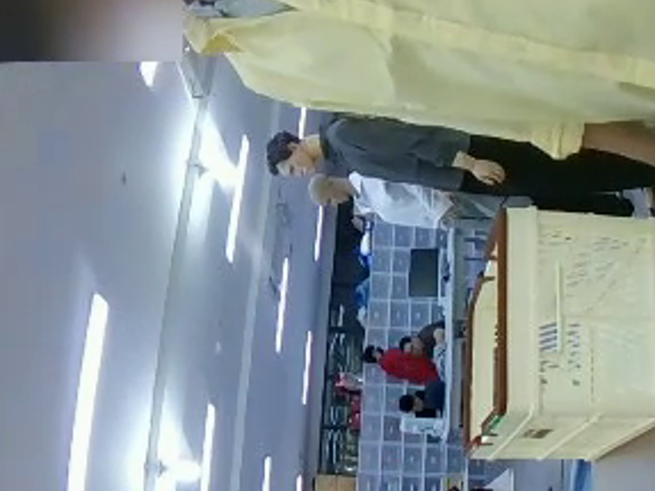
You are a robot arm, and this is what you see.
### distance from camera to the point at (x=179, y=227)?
5.05 meters

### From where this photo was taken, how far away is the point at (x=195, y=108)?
5.21 meters

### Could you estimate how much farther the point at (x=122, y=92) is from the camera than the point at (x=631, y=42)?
3.47 meters

